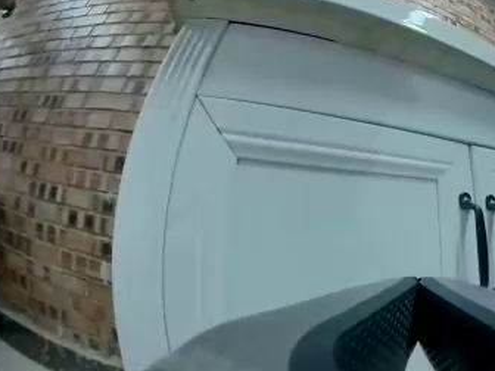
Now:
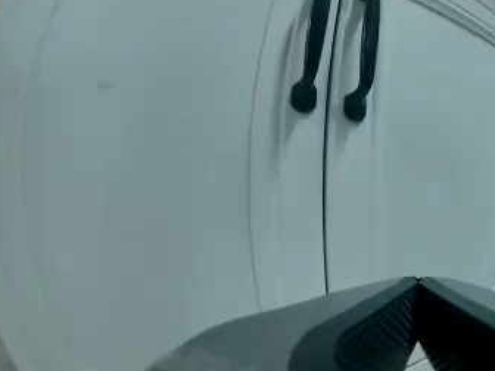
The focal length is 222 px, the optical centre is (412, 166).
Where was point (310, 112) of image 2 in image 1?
hidden
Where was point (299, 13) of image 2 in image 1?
[458, 237]
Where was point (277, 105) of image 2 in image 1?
hidden
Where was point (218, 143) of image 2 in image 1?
hidden
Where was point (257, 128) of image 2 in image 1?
hidden
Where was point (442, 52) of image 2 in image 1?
out of view
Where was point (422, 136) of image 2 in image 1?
out of view
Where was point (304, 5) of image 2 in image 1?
[459, 228]
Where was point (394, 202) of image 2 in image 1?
out of view
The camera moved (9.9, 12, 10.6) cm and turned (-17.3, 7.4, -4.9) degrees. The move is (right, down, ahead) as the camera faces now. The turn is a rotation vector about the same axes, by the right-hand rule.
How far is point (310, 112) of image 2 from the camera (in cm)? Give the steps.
In image 1: hidden, so can't triangulate
Depth by eye ≈ 14.5 cm
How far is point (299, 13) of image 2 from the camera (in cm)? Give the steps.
In image 1: (458, 237)
Lens distortion: too large to triangulate
Depth by eye ≈ 13.6 cm
